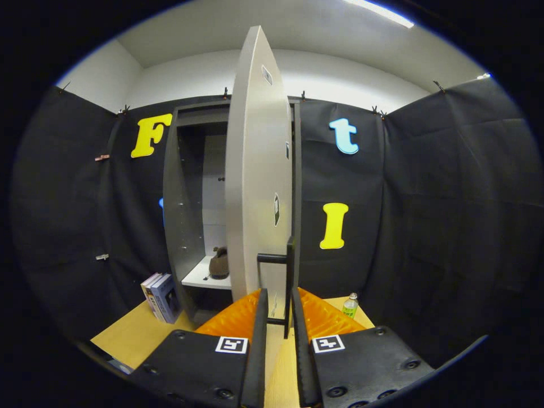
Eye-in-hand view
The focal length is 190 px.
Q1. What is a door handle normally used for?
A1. It is used to pull or push a door open or closed.

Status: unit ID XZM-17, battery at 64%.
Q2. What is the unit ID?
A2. XZM-17

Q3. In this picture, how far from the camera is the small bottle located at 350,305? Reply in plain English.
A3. The depth at the small bottle located at 350,305 is 565 mm.

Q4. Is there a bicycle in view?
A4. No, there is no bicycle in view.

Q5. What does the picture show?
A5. A robot gripper is at the open door of a grey cabinet, with black cloth and colourful letters behind it and books and a small bottle nearby.

